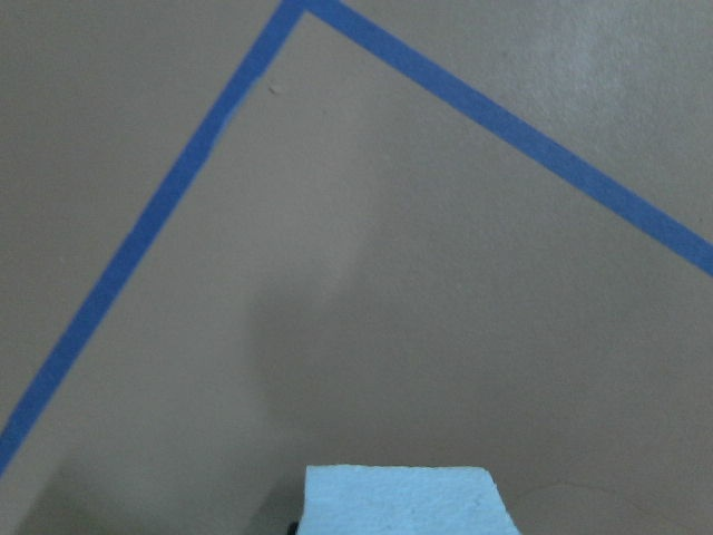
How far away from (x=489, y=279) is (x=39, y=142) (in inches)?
7.30

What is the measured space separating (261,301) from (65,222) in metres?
0.084

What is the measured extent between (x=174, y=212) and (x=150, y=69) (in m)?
0.057

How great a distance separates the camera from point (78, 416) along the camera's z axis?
0.660ft

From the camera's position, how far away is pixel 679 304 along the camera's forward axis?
0.643ft

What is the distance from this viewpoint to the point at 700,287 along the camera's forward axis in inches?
7.71

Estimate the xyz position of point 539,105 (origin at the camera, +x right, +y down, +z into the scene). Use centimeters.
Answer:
(7.1, -6.2, 19.9)

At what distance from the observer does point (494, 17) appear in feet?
0.655

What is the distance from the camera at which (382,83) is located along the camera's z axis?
0.658 ft

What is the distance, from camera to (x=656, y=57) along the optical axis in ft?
0.648

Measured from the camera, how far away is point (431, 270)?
199 millimetres

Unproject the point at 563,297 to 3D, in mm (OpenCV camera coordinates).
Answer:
(79, 12, 197)

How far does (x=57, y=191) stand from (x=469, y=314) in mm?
169

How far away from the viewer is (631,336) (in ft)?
0.644

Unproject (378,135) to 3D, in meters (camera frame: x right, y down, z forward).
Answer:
(0.008, -0.051, 0.200)

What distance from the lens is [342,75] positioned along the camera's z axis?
201mm

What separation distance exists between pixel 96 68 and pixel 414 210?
0.138 meters

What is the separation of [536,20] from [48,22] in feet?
0.633
